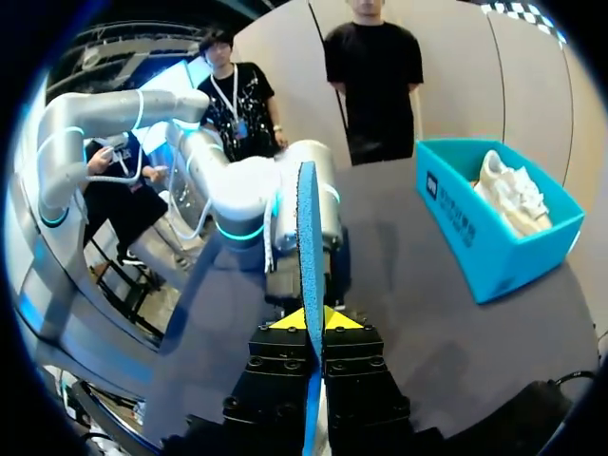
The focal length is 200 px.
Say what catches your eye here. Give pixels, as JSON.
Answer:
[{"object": "insole", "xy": [310, 237]}]

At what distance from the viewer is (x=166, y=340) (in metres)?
0.313

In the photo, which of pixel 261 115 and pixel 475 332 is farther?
pixel 261 115

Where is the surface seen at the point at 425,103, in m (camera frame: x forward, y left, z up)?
(1.161, -0.852, 1.031)

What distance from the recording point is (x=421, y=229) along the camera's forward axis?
1.287 ft

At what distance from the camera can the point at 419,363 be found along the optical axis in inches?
8.10

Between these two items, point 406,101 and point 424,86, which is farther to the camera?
point 424,86

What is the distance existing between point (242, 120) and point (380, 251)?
101.5cm

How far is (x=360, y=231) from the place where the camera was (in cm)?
43.7

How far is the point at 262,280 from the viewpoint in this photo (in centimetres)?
39.9

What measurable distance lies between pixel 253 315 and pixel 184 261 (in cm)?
100.7

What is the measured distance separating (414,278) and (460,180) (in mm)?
185

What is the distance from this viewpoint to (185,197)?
2.004 m

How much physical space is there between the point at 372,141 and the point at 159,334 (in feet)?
5.680

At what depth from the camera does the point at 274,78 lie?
1204 mm

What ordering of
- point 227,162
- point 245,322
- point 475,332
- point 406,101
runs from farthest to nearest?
point 406,101, point 227,162, point 245,322, point 475,332

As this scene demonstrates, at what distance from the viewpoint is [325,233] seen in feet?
0.835

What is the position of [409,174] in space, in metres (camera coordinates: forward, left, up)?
(0.575, -0.298, 0.191)
